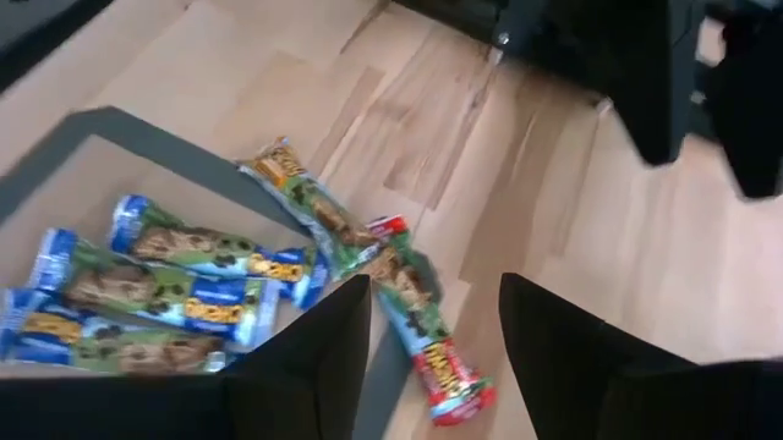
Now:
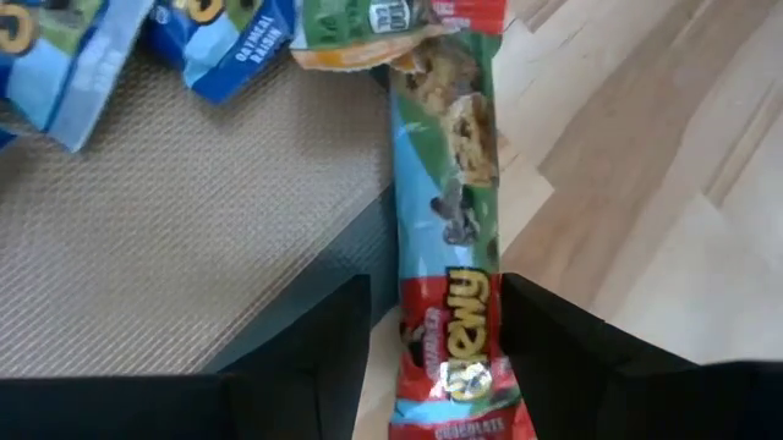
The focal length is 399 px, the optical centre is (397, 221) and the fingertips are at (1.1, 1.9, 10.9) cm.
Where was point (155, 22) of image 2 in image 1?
[281, 289]
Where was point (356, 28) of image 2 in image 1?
[357, 263]
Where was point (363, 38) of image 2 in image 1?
[362, 266]
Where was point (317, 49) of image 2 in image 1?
[342, 274]
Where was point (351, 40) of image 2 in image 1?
[357, 268]
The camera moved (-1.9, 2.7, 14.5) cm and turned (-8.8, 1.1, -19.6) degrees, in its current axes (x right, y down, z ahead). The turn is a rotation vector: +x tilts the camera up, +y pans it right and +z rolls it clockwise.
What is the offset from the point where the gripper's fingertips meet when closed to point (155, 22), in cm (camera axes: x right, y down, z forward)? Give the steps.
Match in image 1: (281, 289)
Lens distortion: small
With the camera's turn undone = (281, 289) rotated by (8.8, -1.1, 19.6) degrees = (268, 185)
Disparity in y = 185 - 22 = 163 px
Pixels from centre = 185 - 221 = -36 px
Depth = (focal length × move down - pixels from centre × move ahead) / disparity = (399 × 2.7 - (-36) × 14.5) / 163 = (1077.3 - (-522)) / 163 = 1599.3 / 163 = 9.8 cm
Right of the camera = (x - centre x) × depth / focal length = (155 - 397) × 9.8 / 399 = -5.9 cm
Down from the camera = (y - centre y) × depth / focal length = (22 - 221) × 9.8 / 399 = -4.9 cm
Offset = (right, down, depth) - fingertips = (-5.9, -4.9, 9.8) - (1.1, 1.9, 10.9) = (-7.0, -6.8, -1.1) cm
Between the fingers? no
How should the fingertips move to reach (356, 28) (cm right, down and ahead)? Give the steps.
Match in image 1: (357, 263)
Lens distortion: small
With the camera's turn undone = (357, 263) rotated by (8.8, -1.1, 19.6) degrees = (348, 186)
Disparity in y = 186 - 28 = 158 px
Pixels from centre = 186 - 221 = -35 px
Depth = (focal length × move down - pixels from centre × move ahead) / disparity = (399 × 2.7 - (-35) × 14.5) / 158 = (1077.3 - (-507.5)) / 158 = 1584.8 / 158 = 10.0 cm
Right of the camera = (x - centre x) × depth / focal length = (356 - 397) × 10.0 / 399 = -1.0 cm
Down from the camera = (y - centre y) × depth / focal length = (28 - 221) × 10.0 / 399 = -4.8 cm
Offset = (right, down, depth) - fingertips = (-1.0, -4.8, 10.0) - (1.1, 1.9, 10.9) = (-2.1, -6.7, -0.9) cm
Between the fingers? no
